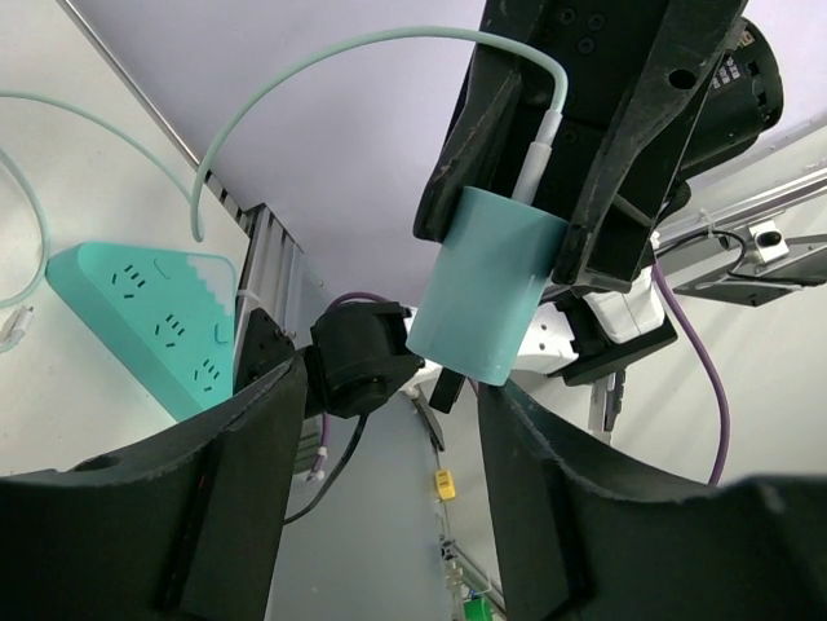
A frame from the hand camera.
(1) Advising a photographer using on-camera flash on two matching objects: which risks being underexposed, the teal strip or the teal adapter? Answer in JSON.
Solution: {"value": "the teal strip"}
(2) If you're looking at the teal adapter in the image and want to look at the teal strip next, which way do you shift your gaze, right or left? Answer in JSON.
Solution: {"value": "left"}
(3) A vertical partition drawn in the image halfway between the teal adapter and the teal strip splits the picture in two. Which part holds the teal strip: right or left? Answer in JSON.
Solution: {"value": "left"}
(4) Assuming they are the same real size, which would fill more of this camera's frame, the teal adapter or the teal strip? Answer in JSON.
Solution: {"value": "the teal adapter"}
